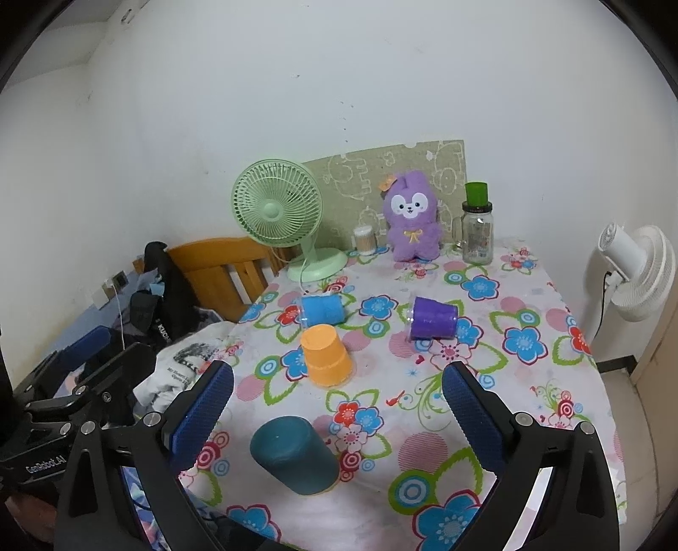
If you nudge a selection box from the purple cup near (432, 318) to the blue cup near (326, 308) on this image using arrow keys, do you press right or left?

left

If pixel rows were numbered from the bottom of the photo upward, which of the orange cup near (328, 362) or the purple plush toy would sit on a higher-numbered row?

the purple plush toy

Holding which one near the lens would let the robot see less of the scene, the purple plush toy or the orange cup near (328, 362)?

the purple plush toy

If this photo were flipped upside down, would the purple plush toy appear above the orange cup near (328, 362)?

no

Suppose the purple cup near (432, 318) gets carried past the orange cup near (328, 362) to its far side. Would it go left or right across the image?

left

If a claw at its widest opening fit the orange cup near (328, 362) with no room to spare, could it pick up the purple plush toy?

no

